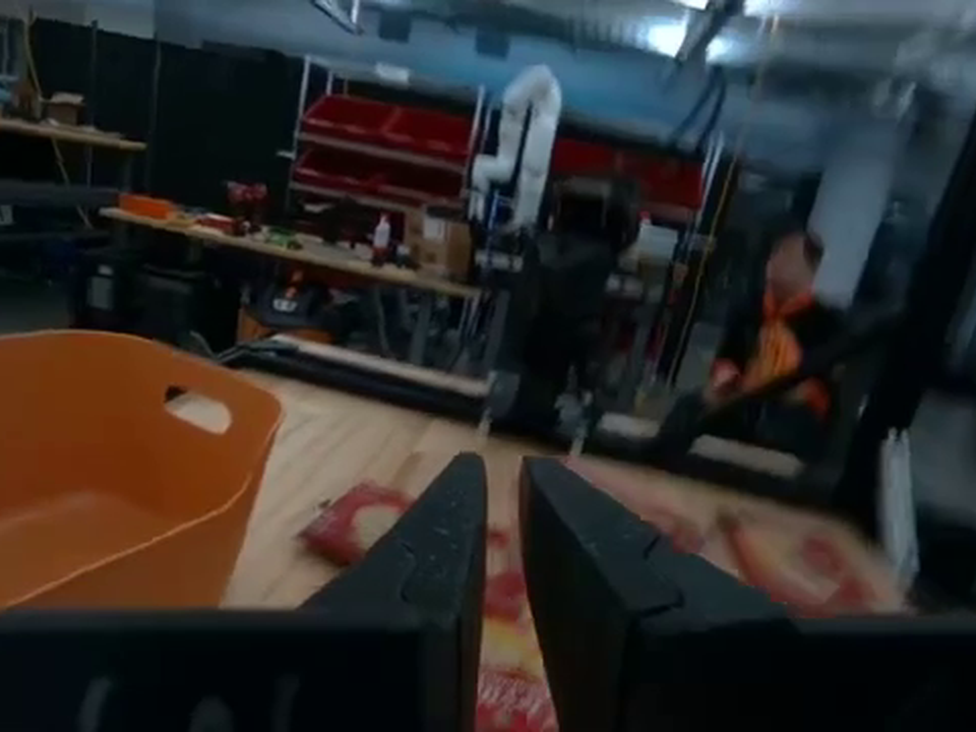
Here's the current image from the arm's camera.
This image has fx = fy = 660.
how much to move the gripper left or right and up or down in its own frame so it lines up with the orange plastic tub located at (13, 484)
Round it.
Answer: left 29 cm and down 15 cm
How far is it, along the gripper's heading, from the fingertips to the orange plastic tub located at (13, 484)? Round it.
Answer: 26 cm
